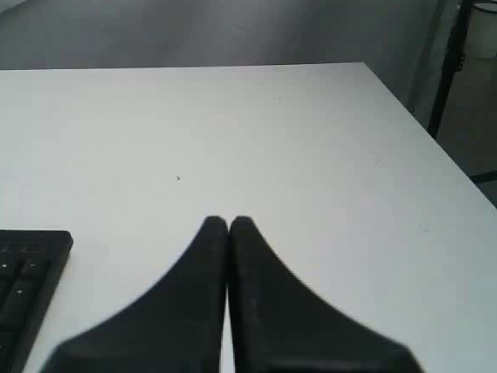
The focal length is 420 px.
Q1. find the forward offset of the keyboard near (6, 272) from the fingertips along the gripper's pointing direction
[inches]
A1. Roughly 6.2 inches.

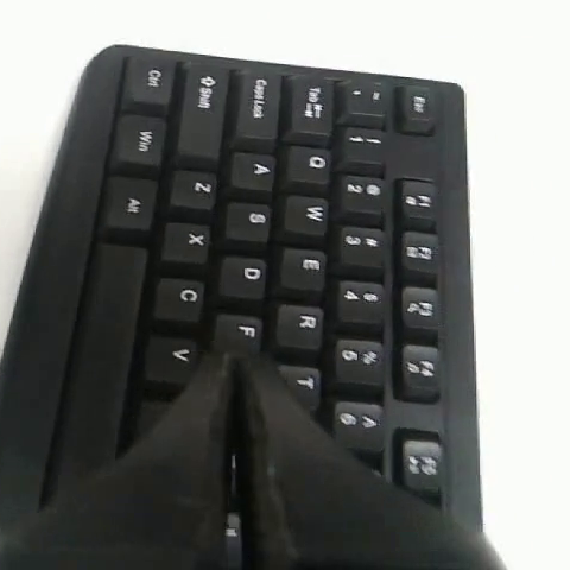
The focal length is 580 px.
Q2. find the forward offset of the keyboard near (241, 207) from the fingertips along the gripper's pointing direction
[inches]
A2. Roughly 3.3 inches.

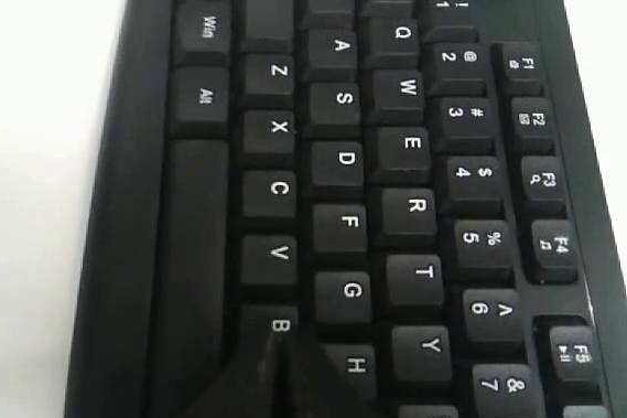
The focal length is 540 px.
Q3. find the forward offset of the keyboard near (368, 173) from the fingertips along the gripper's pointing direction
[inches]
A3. Roughly 1.9 inches.

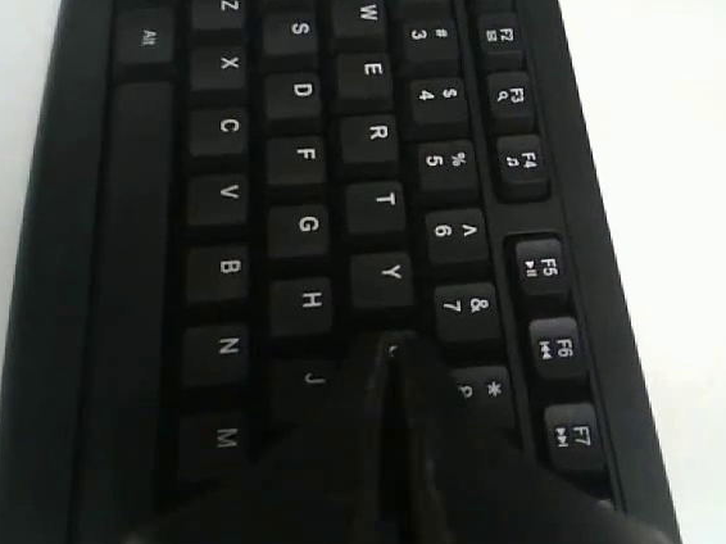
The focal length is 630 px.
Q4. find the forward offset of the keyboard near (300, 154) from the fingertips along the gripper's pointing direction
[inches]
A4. Roughly 2.2 inches.

